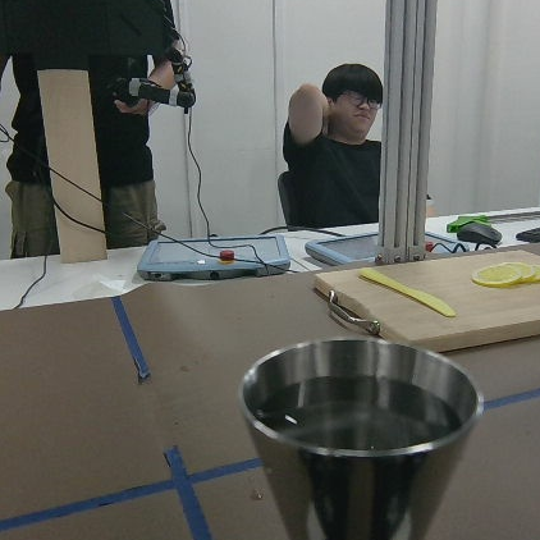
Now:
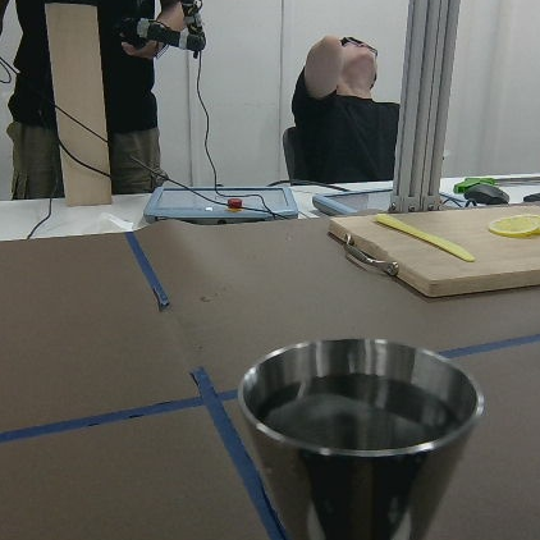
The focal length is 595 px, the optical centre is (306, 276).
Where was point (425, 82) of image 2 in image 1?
[403, 136]
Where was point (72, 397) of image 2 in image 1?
[44, 485]
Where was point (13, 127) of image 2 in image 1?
[11, 186]
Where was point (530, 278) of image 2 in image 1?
[510, 332]
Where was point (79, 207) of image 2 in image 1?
[74, 264]
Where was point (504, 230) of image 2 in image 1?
[487, 281]
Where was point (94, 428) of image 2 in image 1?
[62, 519]
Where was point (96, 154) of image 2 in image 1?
[90, 211]
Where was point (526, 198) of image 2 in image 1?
[519, 236]
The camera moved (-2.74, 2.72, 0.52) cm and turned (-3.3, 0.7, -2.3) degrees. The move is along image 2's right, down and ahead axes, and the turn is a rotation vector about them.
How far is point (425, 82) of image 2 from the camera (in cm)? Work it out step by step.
Same point in image 1: (403, 136)
Lens distortion: small
Corrected for the turn = (403, 136) rotated by (3.3, -0.7, 2.3) degrees = (403, 104)
Shift in x = 403 - 425 = -22 px
Pixels from centre = 403 - 306 = 97 px
Depth = (focal length × move right - pixels from centre × move ahead) / shift = (595 × (-2.74) - 97 × 0.52) / (-22) = (-1630.3 - 50.44) / (-22) = -1680.74 / (-22) = 76.4 cm
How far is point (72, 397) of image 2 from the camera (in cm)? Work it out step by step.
Same point in image 1: (44, 485)
Lens distortion: small
Corrected for the turn = (44, 485) rotated by (3.3, -0.7, 2.3) degrees = (33, 438)
Shift in y = 438 - 397 = 41 px
Pixels from centre = 438 - 276 = 162 px
Depth = (focal length × move down - pixels from centre × move ahead) / shift = (595 × 2.72 - 162 × 0.52) / 41 = (1618.4 - 84.24) / 41 = 1534.16 / 41 = 37.4 cm
